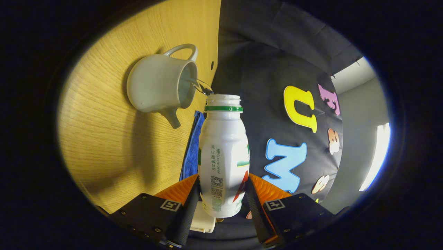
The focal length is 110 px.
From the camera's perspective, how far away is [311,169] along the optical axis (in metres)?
0.492

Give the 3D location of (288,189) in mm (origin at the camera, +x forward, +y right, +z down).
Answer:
(465, 383, 403)

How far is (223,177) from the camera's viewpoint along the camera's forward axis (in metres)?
0.093

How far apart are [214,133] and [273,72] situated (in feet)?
2.565

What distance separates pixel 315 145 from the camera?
1.724 ft

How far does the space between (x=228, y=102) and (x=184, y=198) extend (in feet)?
0.346

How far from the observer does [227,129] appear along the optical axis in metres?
0.093

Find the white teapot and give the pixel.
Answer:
(157, 85)

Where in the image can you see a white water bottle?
(223,156)

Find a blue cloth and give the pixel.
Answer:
(191, 149)

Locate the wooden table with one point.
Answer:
(114,145)

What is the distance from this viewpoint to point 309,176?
1.589ft

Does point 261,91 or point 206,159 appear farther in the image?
point 261,91

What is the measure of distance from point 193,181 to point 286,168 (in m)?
0.559

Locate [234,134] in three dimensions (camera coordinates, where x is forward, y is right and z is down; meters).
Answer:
(0.094, 0.010, 0.007)

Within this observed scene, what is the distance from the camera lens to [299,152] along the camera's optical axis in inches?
19.98

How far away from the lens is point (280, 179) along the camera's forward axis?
0.475m

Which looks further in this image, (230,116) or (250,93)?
(250,93)

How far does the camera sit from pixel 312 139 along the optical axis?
532 millimetres

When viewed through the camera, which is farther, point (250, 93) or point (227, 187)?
point (250, 93)

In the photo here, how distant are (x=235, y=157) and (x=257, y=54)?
2.753 feet
